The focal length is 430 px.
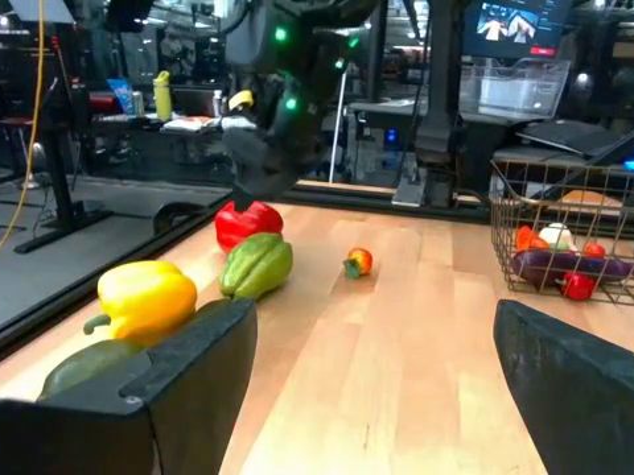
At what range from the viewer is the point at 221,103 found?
2.346 meters

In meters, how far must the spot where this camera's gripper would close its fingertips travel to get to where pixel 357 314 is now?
0.354

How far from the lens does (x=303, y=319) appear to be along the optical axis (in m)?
0.446

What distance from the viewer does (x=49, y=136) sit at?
239.3 centimetres

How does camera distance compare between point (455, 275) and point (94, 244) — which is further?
point (94, 244)

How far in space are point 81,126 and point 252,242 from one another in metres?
2.208

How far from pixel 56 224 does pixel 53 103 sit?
1106mm

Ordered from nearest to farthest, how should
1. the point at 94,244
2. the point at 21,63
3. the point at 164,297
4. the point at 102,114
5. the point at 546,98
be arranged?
the point at 164,297 < the point at 546,98 < the point at 21,63 < the point at 102,114 < the point at 94,244

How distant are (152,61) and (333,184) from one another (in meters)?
3.351

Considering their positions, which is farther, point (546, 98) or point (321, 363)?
point (546, 98)

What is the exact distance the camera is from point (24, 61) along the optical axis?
2108 millimetres

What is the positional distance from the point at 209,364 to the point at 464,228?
685 mm

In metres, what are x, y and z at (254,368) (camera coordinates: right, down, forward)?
(-0.054, 0.114, 0.374)

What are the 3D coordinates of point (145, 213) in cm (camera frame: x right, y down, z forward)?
(-128.9, -18.3, 330.9)

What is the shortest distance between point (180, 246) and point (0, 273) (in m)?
2.298

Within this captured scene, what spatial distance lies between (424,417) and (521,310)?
10.18 inches

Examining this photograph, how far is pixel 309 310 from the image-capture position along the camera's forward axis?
1.520ft

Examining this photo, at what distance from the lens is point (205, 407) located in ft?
0.250

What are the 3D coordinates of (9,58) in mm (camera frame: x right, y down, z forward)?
(-1460, -852, 2116)

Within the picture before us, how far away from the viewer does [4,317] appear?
1.967m

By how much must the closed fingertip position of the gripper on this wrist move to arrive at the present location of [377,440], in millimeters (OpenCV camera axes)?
(27, 125, 193)

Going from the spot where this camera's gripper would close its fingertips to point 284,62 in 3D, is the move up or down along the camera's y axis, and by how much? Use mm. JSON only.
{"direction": "up", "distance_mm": 188}

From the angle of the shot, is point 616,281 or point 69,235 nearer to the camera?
point 616,281

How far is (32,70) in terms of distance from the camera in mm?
2120

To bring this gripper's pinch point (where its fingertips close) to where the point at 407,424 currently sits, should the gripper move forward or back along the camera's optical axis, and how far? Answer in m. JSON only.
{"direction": "forward", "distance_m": 0.206}

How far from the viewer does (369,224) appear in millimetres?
719

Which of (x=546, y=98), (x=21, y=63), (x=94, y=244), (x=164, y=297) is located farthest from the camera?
(x=94, y=244)
